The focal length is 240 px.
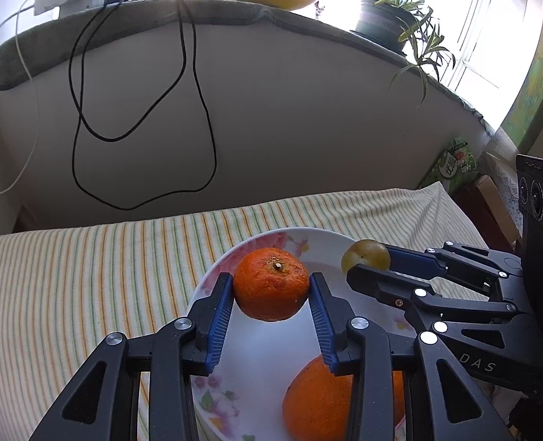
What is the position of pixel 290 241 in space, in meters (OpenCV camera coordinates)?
(0.014, 0.016, 0.181)

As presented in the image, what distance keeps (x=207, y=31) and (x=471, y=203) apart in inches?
34.55

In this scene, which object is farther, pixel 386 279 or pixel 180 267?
pixel 180 267

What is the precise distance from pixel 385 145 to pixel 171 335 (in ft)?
1.987

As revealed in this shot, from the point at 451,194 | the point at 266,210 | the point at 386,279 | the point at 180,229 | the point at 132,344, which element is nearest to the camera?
the point at 132,344

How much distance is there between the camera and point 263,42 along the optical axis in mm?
266

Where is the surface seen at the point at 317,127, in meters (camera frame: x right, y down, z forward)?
(0.087, -0.177, 0.423)

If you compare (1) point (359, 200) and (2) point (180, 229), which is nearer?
(2) point (180, 229)

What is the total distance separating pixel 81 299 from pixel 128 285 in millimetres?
43

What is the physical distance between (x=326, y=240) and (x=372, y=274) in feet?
0.214

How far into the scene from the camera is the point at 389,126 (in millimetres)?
481

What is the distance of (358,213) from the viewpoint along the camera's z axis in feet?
0.861

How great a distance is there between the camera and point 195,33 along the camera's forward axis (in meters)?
0.223

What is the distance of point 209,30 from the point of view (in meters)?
0.228

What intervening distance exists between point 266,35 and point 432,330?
1.197 ft

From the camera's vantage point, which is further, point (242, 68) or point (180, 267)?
point (242, 68)

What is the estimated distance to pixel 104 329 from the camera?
0.407 ft

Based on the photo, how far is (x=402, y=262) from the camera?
0.147m

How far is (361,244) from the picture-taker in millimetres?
150

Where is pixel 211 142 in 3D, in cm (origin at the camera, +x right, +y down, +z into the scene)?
(-10.1, -13.0, 37.2)

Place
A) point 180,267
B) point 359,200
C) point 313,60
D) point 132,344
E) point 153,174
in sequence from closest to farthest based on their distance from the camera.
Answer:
1. point 132,344
2. point 180,267
3. point 359,200
4. point 313,60
5. point 153,174

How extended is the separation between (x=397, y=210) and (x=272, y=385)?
0.260 metres

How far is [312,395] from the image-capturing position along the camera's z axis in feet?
0.264
